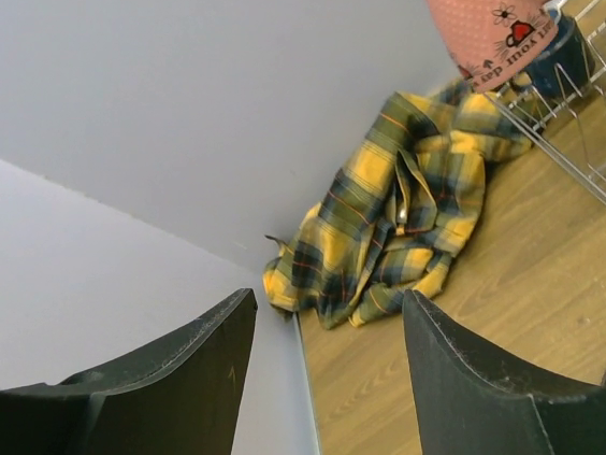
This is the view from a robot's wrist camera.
Sliding the cup over to the cloth located at (398, 213) would move it in the image in this vertical direction: down.
To line the cloth located at (398, 213) up with the gripper, the robot's other arm would have to move it in this image to the left.
Side of the gripper the cup is on (as seen in the image): right
